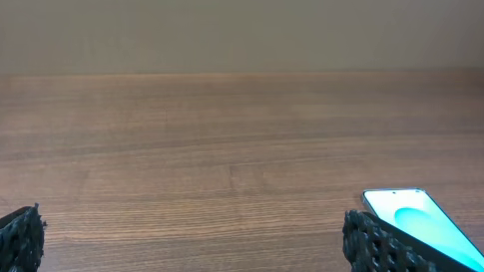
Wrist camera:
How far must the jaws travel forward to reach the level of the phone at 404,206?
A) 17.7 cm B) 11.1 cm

A

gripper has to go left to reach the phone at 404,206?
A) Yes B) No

B

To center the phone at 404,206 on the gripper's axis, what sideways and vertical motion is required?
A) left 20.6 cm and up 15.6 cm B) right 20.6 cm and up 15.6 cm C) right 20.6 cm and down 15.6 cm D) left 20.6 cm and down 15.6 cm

C

